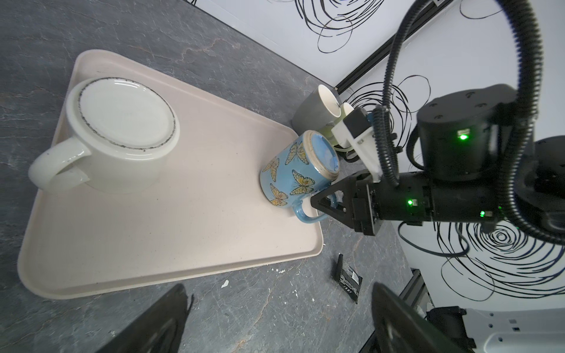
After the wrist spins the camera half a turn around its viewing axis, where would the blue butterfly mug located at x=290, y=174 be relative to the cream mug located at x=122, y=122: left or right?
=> left
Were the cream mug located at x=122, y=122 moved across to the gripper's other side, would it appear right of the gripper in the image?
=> yes
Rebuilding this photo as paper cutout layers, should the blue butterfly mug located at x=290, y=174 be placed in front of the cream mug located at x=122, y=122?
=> no
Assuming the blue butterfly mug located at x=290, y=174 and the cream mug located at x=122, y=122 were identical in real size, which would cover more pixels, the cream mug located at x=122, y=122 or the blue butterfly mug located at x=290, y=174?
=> the cream mug
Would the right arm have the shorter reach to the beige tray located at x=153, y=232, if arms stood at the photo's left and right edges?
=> no
